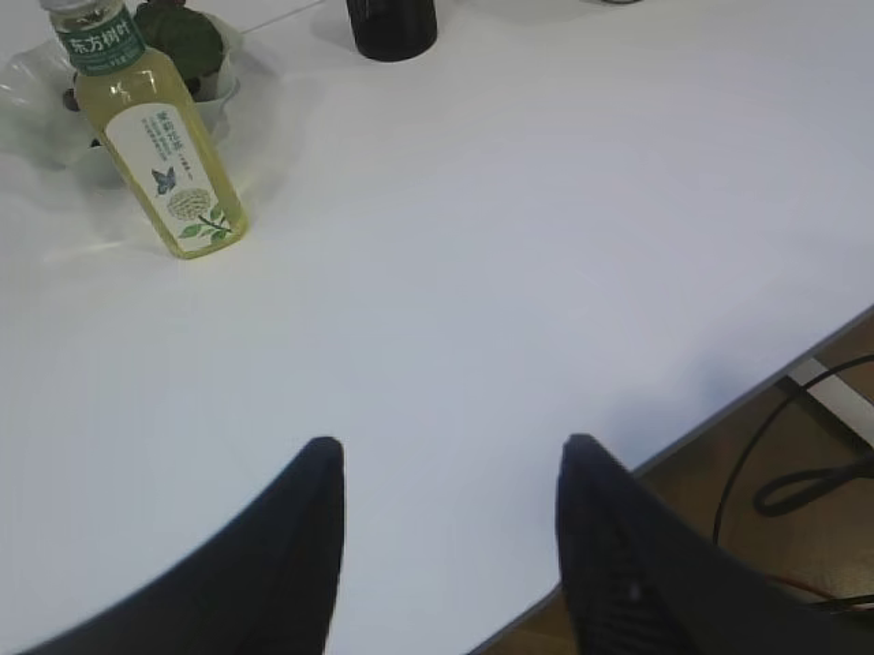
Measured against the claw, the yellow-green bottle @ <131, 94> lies left.
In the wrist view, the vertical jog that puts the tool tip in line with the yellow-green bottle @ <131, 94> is 0.046 metres up.
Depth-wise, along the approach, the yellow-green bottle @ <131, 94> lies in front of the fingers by 0.311 metres.
